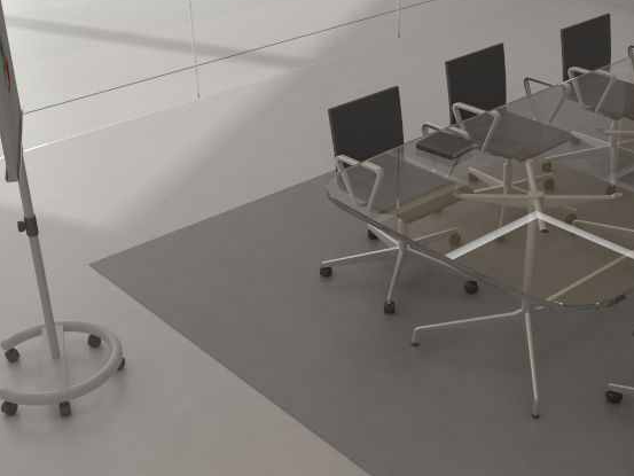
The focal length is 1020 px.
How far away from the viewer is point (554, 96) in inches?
186

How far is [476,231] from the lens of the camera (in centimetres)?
360

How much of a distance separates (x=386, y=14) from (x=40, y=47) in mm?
2828

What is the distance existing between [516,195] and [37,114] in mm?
3426

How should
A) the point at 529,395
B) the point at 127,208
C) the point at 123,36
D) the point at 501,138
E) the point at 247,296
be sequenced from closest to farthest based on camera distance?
the point at 529,395 < the point at 501,138 < the point at 247,296 < the point at 127,208 < the point at 123,36

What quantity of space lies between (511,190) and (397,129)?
3.26 ft

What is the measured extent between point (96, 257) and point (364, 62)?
10.3ft

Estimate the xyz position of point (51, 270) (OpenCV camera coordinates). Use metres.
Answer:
(-1.28, 0.15, 4.92)

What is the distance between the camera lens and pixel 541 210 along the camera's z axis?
372 cm

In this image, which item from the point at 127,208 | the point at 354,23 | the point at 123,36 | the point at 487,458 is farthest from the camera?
the point at 354,23

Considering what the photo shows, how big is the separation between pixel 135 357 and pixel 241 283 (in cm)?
69

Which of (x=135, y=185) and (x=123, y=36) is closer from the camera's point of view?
(x=135, y=185)

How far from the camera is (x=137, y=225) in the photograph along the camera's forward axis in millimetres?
5297

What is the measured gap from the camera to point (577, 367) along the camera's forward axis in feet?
13.4

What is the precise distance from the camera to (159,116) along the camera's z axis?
21.8ft

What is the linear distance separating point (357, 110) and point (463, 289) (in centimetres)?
94

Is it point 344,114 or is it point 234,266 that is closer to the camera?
point 344,114

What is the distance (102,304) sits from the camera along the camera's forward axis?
4.62 m

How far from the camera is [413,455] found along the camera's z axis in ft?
11.9

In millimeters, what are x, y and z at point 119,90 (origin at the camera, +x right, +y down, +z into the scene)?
(-1250, -938, 6478)

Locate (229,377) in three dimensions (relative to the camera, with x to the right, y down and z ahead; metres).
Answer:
(-0.35, 0.56, 4.10)

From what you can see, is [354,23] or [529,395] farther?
[354,23]

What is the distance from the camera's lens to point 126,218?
17.6 ft
